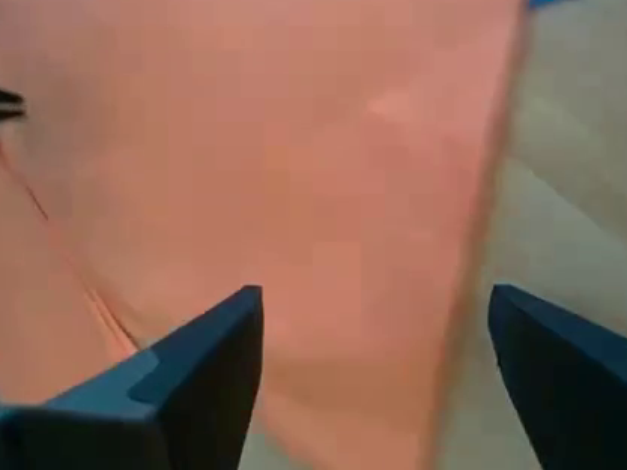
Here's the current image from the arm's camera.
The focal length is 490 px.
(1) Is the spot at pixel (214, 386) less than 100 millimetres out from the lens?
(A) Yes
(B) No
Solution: (A) Yes
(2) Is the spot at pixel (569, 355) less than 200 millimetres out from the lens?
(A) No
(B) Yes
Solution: (B) Yes
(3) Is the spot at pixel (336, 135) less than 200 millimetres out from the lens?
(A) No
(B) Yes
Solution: (B) Yes
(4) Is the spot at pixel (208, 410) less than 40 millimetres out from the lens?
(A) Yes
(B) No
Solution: (B) No
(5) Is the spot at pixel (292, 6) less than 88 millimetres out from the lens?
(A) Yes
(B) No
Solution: (B) No
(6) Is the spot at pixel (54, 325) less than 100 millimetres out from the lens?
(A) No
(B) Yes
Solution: (A) No
